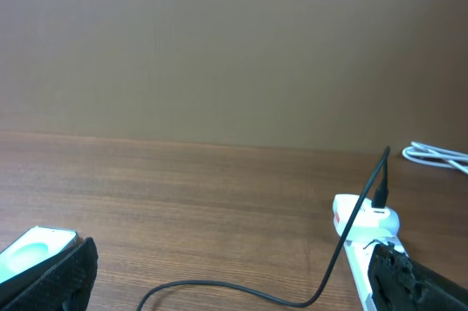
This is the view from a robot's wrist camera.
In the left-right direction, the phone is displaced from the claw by 23.4 centimeters left.
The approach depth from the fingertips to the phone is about 19.3 centimeters.
